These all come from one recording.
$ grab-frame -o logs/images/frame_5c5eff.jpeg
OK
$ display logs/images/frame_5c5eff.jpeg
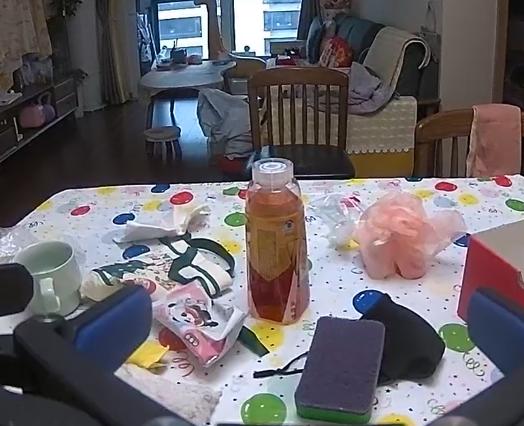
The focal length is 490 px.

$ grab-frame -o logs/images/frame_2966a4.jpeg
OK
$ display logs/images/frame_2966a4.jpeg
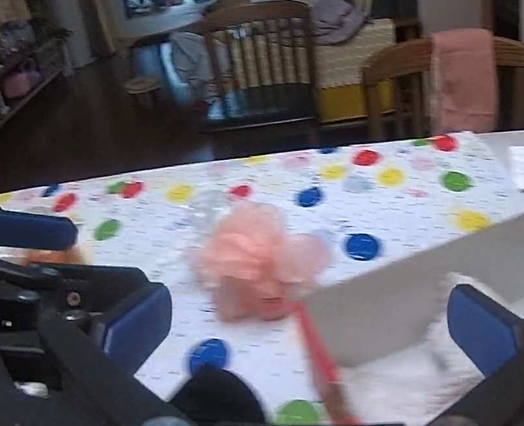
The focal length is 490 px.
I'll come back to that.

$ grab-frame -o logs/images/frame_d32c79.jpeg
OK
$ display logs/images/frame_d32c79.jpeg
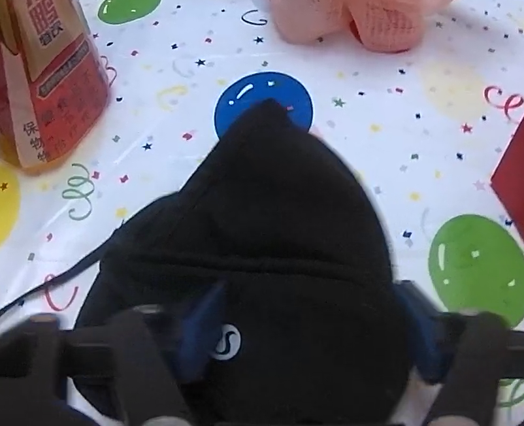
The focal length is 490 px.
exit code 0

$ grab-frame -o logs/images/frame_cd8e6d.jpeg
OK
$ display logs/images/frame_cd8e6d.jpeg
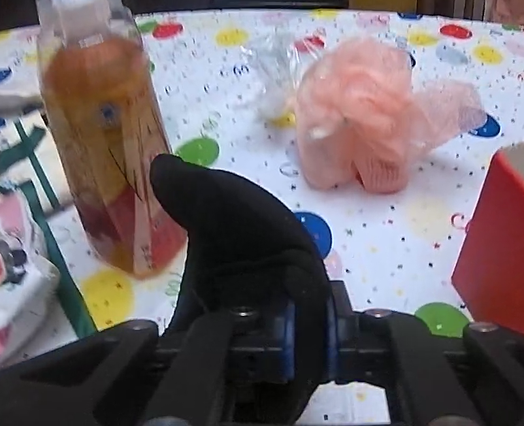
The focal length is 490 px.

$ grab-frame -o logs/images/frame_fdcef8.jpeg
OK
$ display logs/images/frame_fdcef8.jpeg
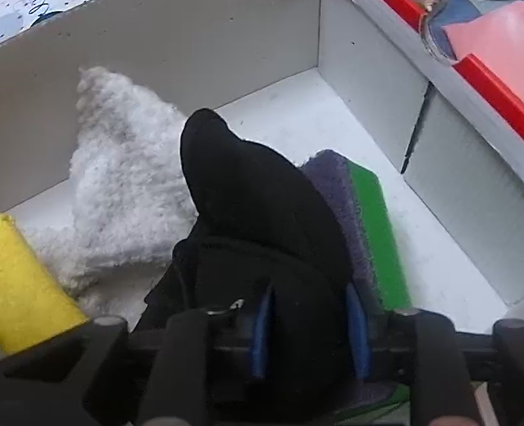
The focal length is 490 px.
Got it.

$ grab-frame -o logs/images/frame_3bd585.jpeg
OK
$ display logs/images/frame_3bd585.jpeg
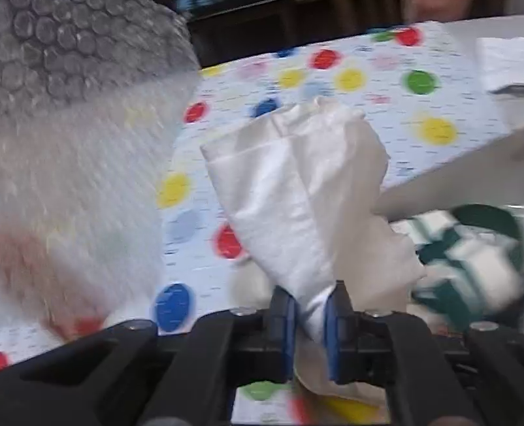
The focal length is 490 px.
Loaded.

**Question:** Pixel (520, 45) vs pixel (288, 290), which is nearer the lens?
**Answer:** Pixel (288, 290).

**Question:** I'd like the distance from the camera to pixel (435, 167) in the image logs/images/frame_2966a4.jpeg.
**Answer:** 64.9 cm.

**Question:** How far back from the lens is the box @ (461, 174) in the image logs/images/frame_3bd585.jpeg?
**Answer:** 36.2 cm.

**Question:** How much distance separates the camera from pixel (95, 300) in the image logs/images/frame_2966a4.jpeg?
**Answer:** 17.4 cm.

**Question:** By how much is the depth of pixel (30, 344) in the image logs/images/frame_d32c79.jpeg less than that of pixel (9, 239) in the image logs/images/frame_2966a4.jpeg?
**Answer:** 14.3 cm.

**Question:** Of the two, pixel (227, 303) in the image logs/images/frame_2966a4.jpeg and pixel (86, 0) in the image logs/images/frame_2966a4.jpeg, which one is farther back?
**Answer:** Pixel (86, 0) in the image logs/images/frame_2966a4.jpeg.

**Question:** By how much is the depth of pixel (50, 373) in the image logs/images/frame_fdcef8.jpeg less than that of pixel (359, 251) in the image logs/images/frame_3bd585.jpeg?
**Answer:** 6.6 cm.

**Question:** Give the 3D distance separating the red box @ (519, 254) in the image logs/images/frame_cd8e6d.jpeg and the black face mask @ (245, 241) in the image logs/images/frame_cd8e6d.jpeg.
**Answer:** 14.4 cm.

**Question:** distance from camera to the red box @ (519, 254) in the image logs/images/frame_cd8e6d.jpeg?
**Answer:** 21.4 cm.

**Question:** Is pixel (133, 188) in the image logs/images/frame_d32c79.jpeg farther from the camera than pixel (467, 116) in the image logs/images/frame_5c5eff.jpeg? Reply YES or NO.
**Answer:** NO.

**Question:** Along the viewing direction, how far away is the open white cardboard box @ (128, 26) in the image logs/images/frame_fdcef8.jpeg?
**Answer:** 21.9 cm.

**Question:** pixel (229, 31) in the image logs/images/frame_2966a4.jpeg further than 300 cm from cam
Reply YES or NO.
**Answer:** NO.

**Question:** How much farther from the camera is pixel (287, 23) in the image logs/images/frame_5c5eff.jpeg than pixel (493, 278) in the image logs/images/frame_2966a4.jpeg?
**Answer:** 446.0 cm.

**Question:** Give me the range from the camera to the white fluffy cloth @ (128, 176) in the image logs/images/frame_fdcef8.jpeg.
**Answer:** 22.9 cm.

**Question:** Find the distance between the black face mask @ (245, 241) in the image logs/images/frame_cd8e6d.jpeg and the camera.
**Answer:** 15.5 cm.

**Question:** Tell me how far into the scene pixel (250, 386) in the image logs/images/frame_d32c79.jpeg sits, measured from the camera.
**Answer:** 14.0 cm.

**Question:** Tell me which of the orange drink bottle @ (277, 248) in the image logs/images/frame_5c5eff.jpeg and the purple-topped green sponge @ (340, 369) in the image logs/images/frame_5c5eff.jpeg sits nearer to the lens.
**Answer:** The purple-topped green sponge.

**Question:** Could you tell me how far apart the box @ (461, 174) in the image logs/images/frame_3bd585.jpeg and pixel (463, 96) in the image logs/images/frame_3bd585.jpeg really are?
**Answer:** 21.6 cm.

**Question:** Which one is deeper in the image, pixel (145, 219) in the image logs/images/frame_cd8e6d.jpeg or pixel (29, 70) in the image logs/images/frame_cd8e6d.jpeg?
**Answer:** Pixel (29, 70) in the image logs/images/frame_cd8e6d.jpeg.

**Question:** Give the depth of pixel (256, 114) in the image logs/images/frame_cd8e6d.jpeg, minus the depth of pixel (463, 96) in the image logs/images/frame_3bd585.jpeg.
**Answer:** -9.0 cm.

